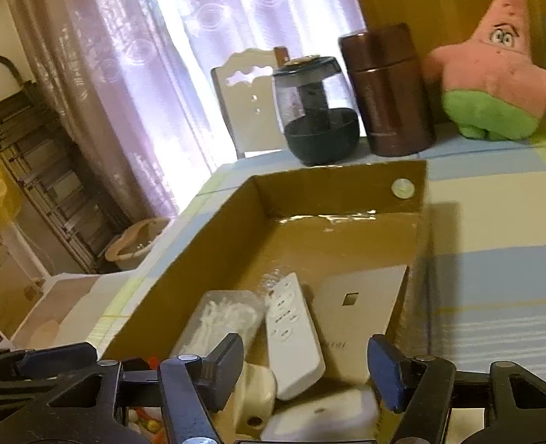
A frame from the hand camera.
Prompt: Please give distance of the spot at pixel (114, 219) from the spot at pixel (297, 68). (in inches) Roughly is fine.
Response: Approx. 78 in

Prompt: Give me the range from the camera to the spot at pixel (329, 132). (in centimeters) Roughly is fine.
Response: Approx. 54 cm

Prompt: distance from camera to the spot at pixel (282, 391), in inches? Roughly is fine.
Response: Approx. 8 in

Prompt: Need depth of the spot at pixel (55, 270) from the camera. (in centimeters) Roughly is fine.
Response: Approx. 170 cm

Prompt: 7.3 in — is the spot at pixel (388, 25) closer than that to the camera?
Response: Nope

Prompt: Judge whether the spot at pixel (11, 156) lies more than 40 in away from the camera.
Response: Yep

